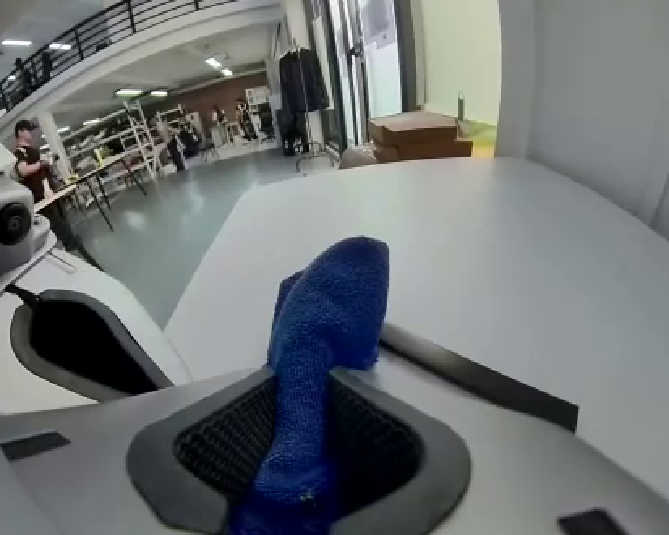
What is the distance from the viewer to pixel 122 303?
0.089 m

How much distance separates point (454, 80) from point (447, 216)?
3.760 ft

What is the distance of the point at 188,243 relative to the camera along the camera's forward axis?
76.77 inches

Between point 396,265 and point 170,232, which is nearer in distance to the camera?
point 396,265

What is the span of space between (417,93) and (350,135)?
1599 millimetres

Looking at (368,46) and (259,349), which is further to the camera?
(368,46)

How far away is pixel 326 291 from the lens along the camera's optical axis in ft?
0.372

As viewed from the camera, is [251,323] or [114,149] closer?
[251,323]

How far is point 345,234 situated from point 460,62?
3.925 feet

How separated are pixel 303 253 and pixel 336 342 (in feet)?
0.444

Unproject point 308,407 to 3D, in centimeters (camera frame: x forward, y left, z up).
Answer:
(9.7, 1.0, -5.9)

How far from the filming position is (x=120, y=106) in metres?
3.271

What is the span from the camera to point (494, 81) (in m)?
0.735

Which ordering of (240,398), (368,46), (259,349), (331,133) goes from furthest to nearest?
(331,133) → (368,46) → (259,349) → (240,398)

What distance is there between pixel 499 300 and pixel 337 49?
305.8 cm

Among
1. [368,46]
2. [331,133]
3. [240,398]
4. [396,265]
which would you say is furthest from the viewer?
[331,133]

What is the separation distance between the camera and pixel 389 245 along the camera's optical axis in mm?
227

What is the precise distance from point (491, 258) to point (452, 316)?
83mm

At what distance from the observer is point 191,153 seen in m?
4.126

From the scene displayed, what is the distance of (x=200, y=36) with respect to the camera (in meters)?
2.491

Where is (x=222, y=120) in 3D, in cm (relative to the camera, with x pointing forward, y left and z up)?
(403.5, 216.4, 290.5)

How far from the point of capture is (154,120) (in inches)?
143.08

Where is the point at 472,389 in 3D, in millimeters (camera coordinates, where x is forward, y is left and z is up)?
(110, -69, -61)
